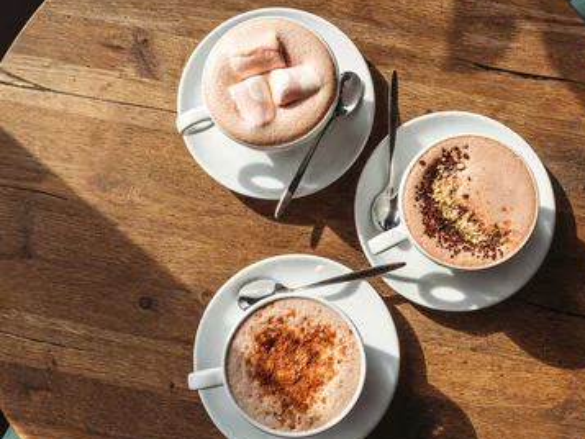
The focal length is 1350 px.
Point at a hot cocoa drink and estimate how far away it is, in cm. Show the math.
Position in the image: (294, 366)
Endpoints: (231, 392), (356, 338)
Span in pixels = sqrt((356 - 231)^2 + (392 - 338)^2) = 136 px
True span: about 9.7 cm
Depth = focal length * true span / span in pixels = 1350 * 9.7 / 136 = 96.3 cm
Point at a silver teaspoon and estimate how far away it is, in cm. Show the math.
Position in the image: (277, 287)
Endpoints: (238, 295), (403, 266)
Span in pixels = sqrt((403 - 238)^2 + (295 - 266)^2) = 168 px
True span: about 12.6 cm
Depth = focal length * true span / span in pixels = 1350 * 12.6 / 168 = 101.2 cm
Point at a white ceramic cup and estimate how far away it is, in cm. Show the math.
Position in the image: (222, 377)
Endpoints: (187, 380), (366, 359)
Span in pixels = sqrt((366 - 187)^2 + (380 - 359)^2) = 180 px
True span: about 13.0 cm
Depth = focal length * true span / span in pixels = 1350 * 13.0 / 180 = 97.5 cm
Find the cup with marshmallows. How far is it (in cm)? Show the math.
Position in the image: (266, 85)
Endpoints: (177, 126), (333, 54)
Span in pixels = sqrt((333 - 177)^2 + (126 - 54)^2) = 172 px
True span: about 12.5 cm
Depth = focal length * true span / span in pixels = 1350 * 12.5 / 172 = 98.1 cm
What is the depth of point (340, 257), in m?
1.031
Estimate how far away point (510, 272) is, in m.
1.002
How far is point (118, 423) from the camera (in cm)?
102.9
